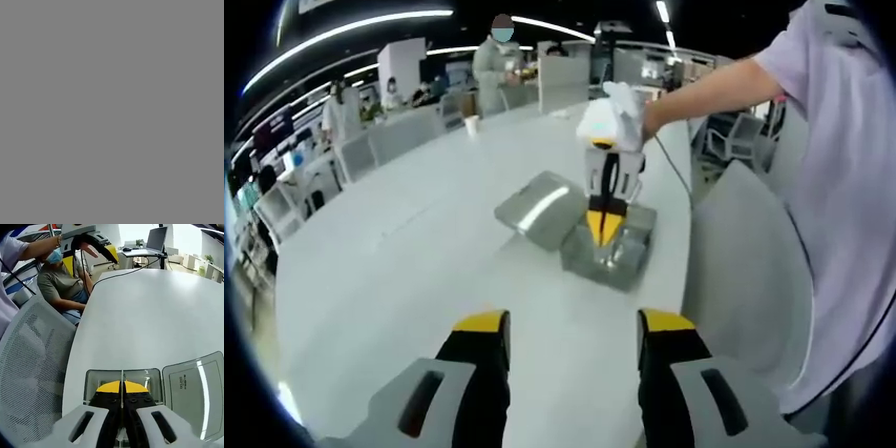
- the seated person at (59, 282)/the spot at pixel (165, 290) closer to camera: spot at pixel (165, 290)
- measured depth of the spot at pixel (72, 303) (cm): 74.0
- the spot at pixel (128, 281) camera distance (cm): 41.5
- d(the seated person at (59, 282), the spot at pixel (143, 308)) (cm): 71.9
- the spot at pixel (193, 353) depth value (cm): 16.8
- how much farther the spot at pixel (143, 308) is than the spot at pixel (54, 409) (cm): 12.1
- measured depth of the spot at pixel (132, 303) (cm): 30.2
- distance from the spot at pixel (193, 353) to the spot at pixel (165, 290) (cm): 28.0
